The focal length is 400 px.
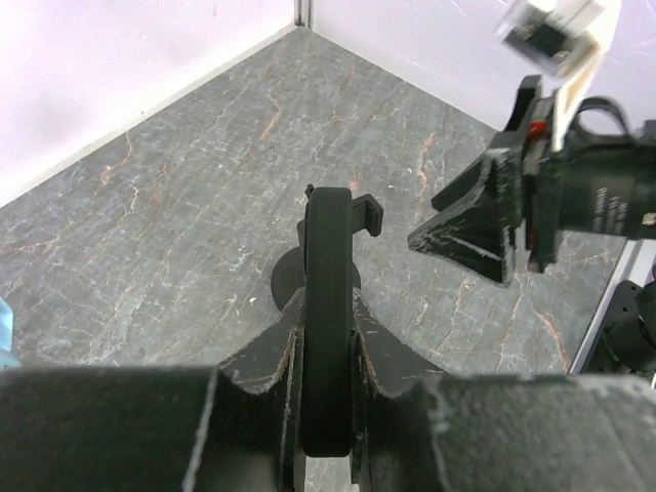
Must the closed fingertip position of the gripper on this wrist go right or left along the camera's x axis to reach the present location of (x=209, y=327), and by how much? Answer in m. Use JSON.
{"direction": "left", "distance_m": 0.145}

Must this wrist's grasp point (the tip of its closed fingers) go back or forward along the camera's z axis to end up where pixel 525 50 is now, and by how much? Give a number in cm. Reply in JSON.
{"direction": "forward", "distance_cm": 4.0}

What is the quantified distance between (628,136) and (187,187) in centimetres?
51.9

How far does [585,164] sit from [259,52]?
689mm

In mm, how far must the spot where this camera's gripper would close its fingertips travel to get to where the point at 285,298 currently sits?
343

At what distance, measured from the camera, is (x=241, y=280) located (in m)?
0.508

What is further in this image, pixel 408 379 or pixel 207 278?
pixel 207 278

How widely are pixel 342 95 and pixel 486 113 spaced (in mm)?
257

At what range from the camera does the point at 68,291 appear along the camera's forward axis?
0.482 meters

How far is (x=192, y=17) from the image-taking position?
648 mm

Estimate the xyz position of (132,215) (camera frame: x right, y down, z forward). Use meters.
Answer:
(-0.275, -0.043, 0.545)

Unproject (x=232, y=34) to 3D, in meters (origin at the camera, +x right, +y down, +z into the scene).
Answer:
(-0.187, -0.391, 0.733)

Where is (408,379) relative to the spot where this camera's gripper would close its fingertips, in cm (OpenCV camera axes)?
(1.5, 0.5, -7.8)

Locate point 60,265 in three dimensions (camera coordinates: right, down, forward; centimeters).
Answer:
(-34.2, 2.4, 49.9)

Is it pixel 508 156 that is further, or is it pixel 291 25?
pixel 291 25

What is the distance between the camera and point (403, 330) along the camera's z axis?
1.607 feet

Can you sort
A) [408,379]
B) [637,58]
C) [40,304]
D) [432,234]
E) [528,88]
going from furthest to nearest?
1. [637,58]
2. [40,304]
3. [432,234]
4. [528,88]
5. [408,379]

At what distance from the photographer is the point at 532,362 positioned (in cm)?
48.1

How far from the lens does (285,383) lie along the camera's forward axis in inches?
2.86

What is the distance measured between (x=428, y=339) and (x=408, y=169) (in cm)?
27.4

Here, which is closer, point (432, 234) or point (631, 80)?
point (432, 234)

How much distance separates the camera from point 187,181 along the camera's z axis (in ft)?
1.912

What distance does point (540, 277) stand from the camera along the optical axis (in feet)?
1.787

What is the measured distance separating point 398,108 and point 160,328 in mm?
519

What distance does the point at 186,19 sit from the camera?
0.640 meters

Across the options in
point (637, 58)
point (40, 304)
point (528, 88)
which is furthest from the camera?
point (637, 58)

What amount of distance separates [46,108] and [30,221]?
0.158 meters
